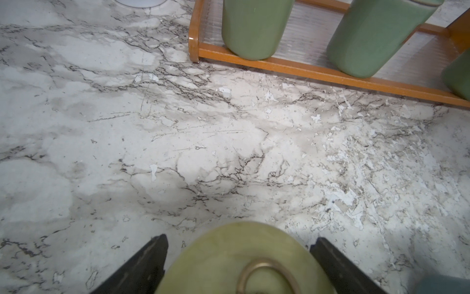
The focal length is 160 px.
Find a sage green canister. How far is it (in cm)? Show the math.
Position in the image: (253, 19)
Endpoints: (221, 30), (284, 30)
Size in the image = 284 - 221 = 63 px
True size ≈ 6.9 cm
Distance from the camera = focal length * true size / size in the image = 160 * 6.9 / 63 = 17.5 cm
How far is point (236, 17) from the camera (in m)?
0.167
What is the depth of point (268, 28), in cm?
17.0
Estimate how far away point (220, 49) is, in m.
0.200
